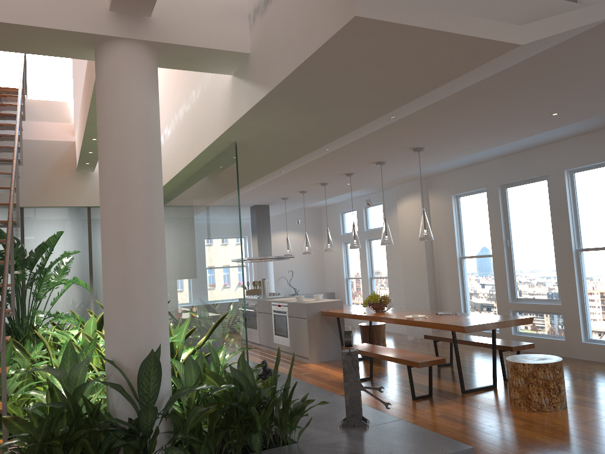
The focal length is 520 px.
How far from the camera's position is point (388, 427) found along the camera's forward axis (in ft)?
10.1

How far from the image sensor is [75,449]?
94.0 inches

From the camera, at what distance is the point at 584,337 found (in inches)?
252

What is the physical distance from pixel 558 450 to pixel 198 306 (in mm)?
3086

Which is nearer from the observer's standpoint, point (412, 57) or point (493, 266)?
point (412, 57)

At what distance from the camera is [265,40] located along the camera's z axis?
2.80 metres

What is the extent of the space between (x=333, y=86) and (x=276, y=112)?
0.51 meters

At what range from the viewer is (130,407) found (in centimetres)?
258

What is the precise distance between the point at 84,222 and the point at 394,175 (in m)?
4.16

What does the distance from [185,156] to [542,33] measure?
298cm

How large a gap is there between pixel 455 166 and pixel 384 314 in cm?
285

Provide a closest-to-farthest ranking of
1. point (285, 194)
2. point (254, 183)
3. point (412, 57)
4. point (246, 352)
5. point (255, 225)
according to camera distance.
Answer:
point (412, 57), point (246, 352), point (254, 183), point (285, 194), point (255, 225)

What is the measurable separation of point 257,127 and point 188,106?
47.7 inches

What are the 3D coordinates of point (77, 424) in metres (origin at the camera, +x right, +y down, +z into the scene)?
(-1.10, 0.97, 2.57)

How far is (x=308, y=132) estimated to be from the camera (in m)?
3.64

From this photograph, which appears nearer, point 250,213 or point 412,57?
point 412,57

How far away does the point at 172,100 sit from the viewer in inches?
195

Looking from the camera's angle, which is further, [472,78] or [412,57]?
[472,78]

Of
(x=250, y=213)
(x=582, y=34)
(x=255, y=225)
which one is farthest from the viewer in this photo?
(x=250, y=213)

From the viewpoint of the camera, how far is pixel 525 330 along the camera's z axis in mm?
7256

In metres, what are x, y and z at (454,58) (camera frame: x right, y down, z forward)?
(0.72, -0.79, 2.47)

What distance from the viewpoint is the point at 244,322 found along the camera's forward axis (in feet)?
12.0

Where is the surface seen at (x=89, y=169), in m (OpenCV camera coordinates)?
(-2.64, -0.71, 6.49)
